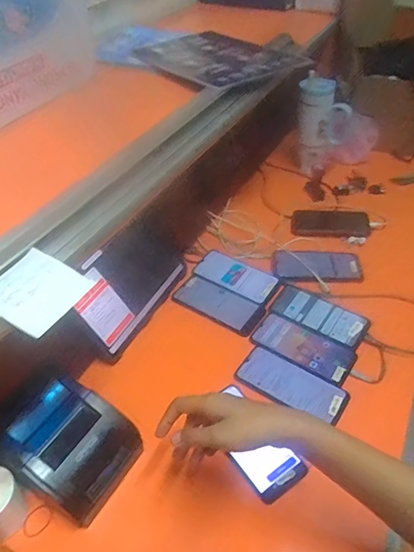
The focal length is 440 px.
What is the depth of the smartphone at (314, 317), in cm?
78.5
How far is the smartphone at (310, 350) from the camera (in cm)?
73.7
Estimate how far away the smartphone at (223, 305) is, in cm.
81.1
